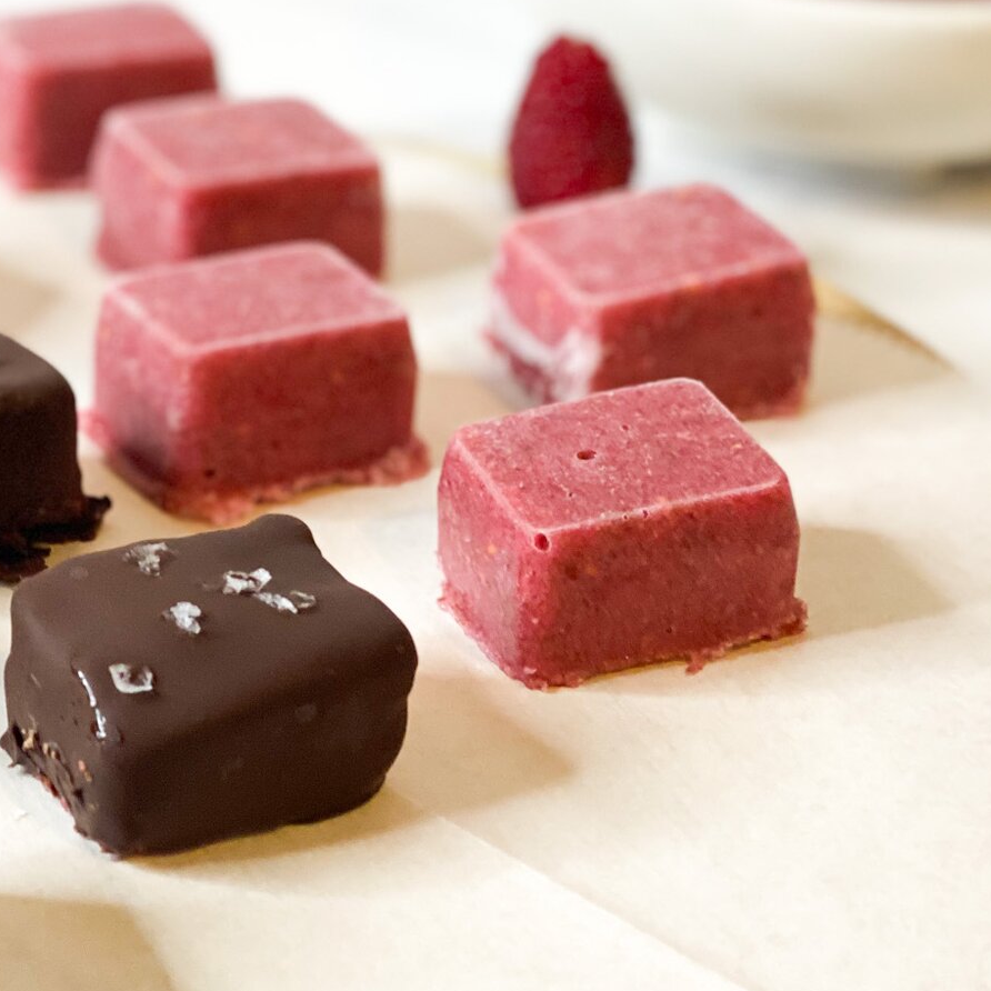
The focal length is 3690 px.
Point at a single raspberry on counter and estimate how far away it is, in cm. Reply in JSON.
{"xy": [568, 128], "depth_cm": 51.1}
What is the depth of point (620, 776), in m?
0.418
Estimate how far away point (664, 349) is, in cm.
47.2
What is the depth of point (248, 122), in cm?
51.2
